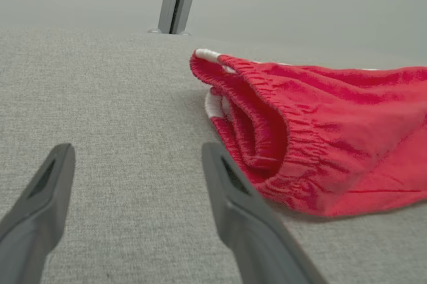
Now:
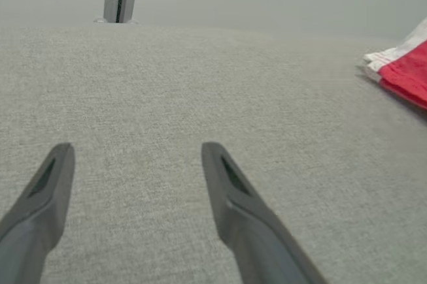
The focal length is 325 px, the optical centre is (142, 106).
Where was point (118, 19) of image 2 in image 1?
[171, 30]
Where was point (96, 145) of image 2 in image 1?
[160, 140]
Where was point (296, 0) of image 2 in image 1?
[354, 20]
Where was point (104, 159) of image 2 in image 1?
[167, 153]
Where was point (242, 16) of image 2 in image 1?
[296, 33]
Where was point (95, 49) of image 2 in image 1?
[157, 57]
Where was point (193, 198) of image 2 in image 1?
hidden
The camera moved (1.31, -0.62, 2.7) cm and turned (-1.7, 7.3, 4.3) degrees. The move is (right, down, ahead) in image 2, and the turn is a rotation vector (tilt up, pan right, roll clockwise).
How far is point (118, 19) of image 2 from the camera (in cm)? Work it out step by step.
In image 1: (171, 30)
Lens distortion: small
Corrected for the turn = (171, 30) rotated by (1.7, -7.3, -4.3) degrees = (123, 20)
Shift in x = 123 − 118 = 5 px, too small to triangulate
Depth by eye ≈ 73.3 cm
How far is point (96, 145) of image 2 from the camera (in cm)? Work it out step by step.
In image 1: (160, 140)
Lens distortion: small
Corrected for the turn = (160, 140) rotated by (1.7, -7.3, -4.3) degrees = (121, 130)
Shift in x = 121 − 96 = 25 px
Pixels from centre = 121 − 142 = -21 px
Depth = (focal length × move right − pixels from centre × move ahead) / shift = (325 × 1.31 − (-21) × 2.7) / 25 = (425.75 − (-56.7)) / 25 = 482.45 / 25 = 19.3 cm
